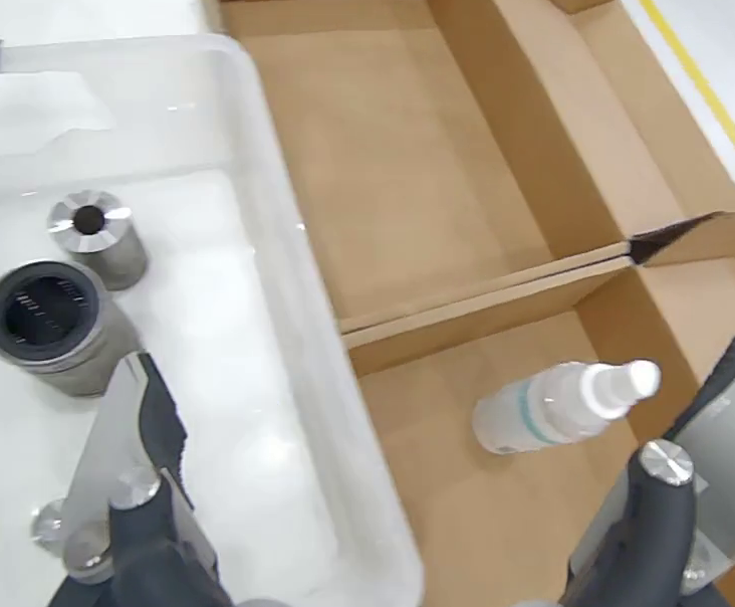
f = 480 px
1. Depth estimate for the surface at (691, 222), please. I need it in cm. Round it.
29
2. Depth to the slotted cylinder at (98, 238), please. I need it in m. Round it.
0.26
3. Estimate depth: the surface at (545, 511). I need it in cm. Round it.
29
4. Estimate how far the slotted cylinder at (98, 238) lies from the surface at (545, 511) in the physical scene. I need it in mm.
304
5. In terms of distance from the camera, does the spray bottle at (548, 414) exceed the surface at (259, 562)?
No.
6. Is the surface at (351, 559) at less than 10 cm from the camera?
No.
